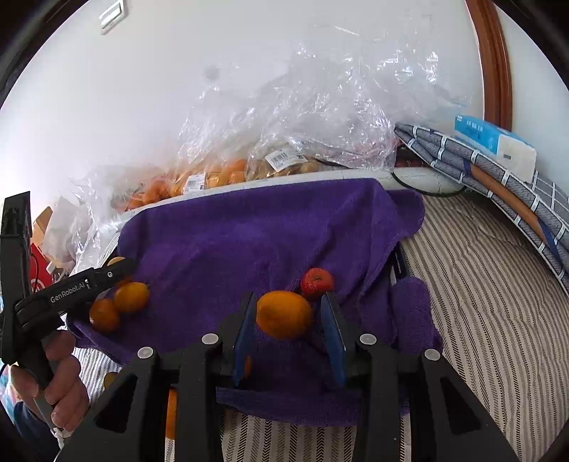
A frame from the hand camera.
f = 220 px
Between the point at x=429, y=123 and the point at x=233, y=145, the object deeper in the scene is the point at x=233, y=145.
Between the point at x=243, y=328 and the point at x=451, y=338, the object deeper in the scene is the point at x=451, y=338.
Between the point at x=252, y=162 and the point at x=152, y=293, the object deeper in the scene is the point at x=252, y=162.
